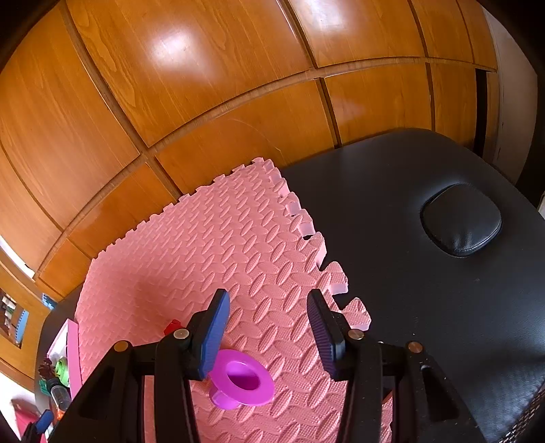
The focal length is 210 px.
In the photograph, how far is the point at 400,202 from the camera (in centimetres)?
25.2

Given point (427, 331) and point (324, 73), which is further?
point (324, 73)

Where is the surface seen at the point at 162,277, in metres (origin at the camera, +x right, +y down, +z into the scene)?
(-0.161, 0.060, 0.289)

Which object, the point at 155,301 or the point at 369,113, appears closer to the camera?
the point at 155,301

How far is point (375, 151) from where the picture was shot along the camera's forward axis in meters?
0.346

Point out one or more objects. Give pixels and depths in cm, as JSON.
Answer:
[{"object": "spool", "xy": [243, 383], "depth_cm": 13.4}, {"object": "mat", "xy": [191, 259], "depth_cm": 28.9}, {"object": "black table", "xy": [426, 307], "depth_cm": 15.8}]

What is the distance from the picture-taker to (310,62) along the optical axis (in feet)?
0.996

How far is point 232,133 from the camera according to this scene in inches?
15.00

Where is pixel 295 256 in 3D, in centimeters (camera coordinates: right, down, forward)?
(3.0, 2.0, 22.8)

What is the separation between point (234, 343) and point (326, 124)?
0.446 meters

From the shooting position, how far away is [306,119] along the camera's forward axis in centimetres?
38.9

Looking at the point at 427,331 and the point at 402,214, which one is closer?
the point at 427,331

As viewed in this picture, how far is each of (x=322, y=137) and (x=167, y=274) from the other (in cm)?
41.6

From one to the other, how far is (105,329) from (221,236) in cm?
27.6

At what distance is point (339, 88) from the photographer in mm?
347

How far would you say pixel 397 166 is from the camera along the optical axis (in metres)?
0.299

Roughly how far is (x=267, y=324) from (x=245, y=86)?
1.297 feet

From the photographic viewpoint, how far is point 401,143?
13.26 inches
